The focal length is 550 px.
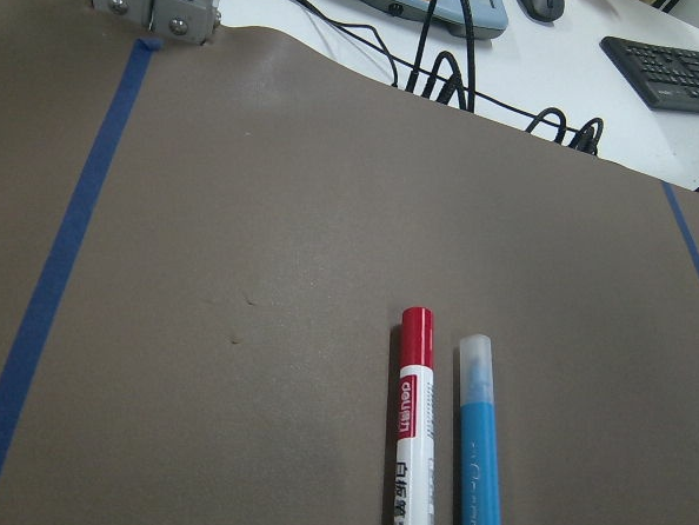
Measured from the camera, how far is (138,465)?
190mm

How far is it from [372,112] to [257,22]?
260 millimetres

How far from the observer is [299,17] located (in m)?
0.582

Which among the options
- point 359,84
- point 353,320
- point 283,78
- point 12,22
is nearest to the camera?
point 353,320

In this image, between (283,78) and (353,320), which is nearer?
(353,320)

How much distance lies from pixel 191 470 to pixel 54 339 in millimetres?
71

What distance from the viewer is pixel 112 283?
0.225m

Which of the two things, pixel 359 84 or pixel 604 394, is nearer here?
pixel 604 394

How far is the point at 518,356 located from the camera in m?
0.286

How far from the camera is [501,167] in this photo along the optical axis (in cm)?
37.8

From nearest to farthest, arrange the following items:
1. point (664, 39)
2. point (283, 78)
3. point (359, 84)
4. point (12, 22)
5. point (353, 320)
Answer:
point (353, 320), point (12, 22), point (283, 78), point (359, 84), point (664, 39)

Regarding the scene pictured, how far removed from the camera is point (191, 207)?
10.29 inches

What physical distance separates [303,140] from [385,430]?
17.1 cm

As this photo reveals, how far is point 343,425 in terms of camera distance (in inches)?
8.95

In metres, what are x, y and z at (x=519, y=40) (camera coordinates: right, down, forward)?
(0.231, -0.302, 0.749)

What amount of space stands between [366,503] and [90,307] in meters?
0.134

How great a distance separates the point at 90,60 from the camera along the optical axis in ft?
0.951

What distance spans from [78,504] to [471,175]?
0.284m

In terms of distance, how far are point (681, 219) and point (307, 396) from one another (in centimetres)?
35.6

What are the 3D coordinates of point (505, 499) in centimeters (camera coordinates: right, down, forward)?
(6.8, 10.3, 23.6)

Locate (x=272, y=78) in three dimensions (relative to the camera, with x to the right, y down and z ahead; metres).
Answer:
(-0.047, -0.113, 0.336)

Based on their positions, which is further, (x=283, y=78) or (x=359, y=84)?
(x=359, y=84)

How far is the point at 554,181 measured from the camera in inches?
15.47
